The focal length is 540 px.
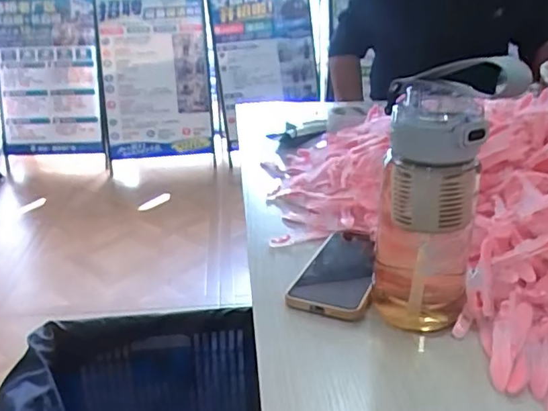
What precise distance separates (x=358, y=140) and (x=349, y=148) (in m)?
0.019

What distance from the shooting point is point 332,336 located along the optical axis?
19.33 inches

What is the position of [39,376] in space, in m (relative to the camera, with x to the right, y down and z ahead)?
(-0.414, 0.301, 0.942)

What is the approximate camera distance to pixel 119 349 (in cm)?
110.9

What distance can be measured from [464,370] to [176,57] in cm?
260.6

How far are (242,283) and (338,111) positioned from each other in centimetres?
98.6

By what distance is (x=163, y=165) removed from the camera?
281.5 cm

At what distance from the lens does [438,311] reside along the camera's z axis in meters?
0.490

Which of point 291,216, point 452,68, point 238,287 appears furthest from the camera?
point 238,287

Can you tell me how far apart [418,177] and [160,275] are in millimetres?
1628

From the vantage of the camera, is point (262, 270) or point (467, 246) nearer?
point (467, 246)

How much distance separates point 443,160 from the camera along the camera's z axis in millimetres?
412

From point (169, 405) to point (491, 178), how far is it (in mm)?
876

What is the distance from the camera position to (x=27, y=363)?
3.167ft

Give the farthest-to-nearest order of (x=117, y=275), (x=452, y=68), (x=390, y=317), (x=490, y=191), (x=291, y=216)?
(x=117, y=275)
(x=291, y=216)
(x=490, y=191)
(x=390, y=317)
(x=452, y=68)

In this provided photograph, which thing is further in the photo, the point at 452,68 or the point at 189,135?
the point at 189,135

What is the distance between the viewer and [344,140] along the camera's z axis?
2.711 ft

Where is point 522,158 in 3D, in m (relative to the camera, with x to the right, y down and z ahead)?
(0.255, -0.048, 0.562)

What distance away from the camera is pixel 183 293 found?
1879 mm

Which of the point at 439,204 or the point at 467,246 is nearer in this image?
the point at 439,204

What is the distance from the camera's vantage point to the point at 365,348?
1.544 feet

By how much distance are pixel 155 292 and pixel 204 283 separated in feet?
0.567

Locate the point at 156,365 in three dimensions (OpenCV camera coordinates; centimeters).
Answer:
(-24.7, 33.5, 112.6)
